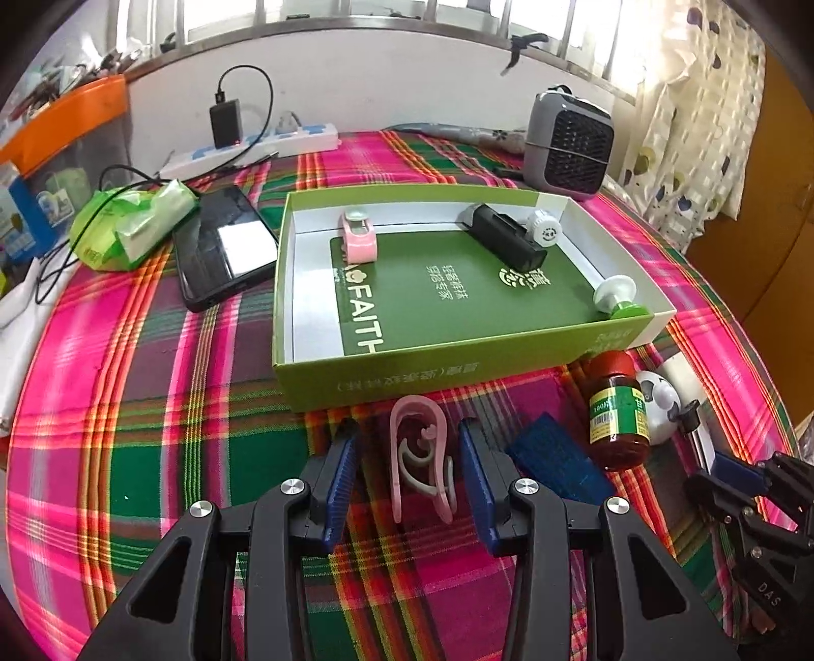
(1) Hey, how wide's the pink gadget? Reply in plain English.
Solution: Around 2.0 centimetres across.
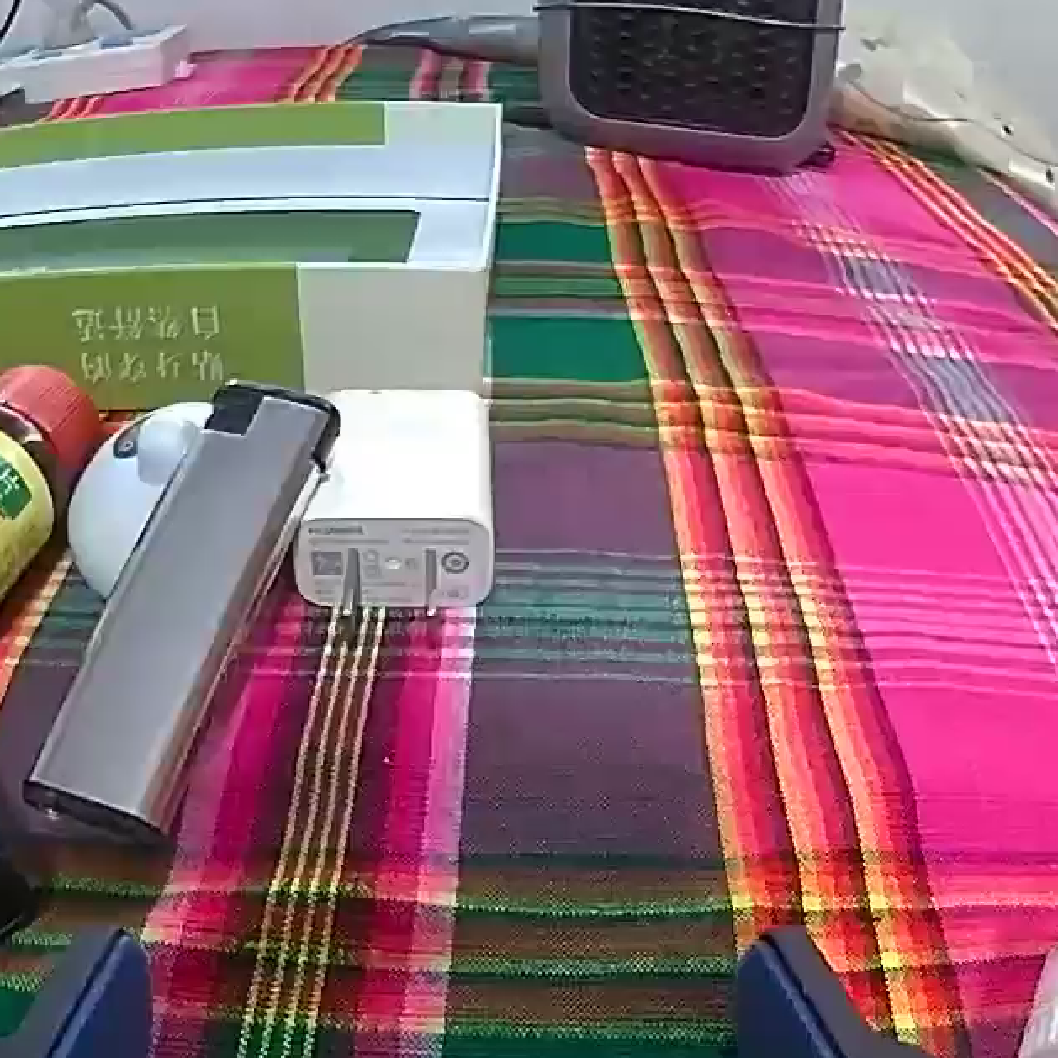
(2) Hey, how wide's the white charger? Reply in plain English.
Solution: Around 3.0 centimetres across.
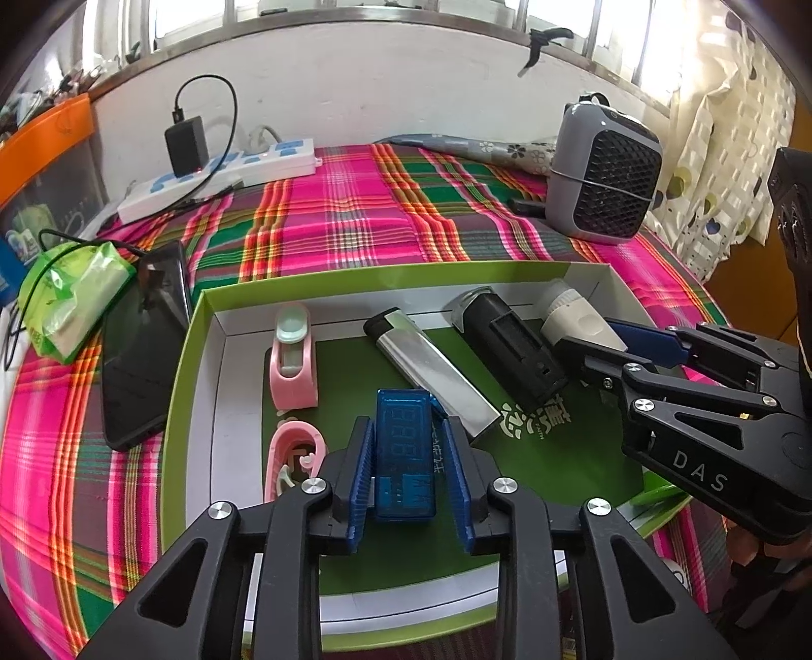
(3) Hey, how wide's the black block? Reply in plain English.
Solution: Around 2.8 centimetres across.
